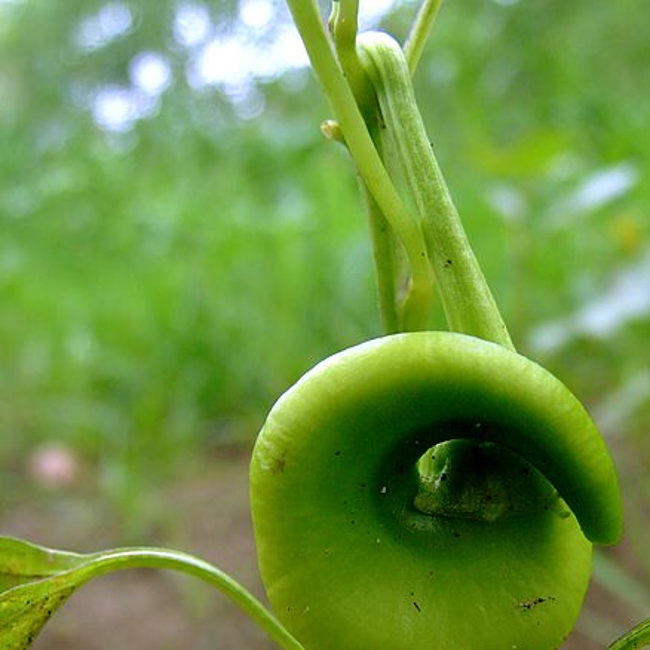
Physically, the plant stem near 432,196 is about 0.040 meters in length.
Measured in 3D, the distance from the plant stem near 432,196 to the green stem near 247,607 is 0.060 meters.
